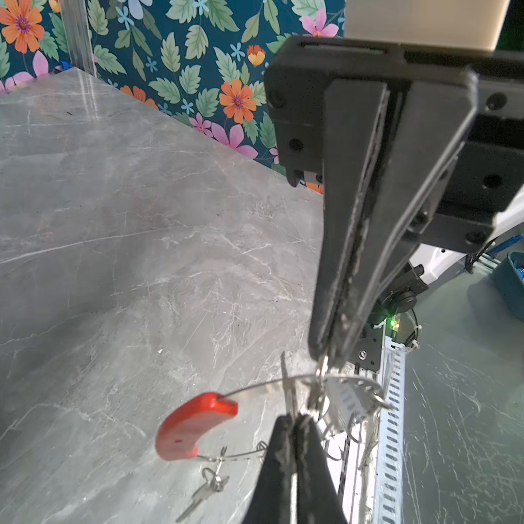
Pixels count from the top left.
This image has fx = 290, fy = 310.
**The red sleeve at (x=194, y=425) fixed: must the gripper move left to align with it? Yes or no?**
Yes

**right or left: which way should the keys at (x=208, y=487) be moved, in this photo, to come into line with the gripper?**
right

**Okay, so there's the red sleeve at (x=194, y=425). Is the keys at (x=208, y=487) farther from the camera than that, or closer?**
farther

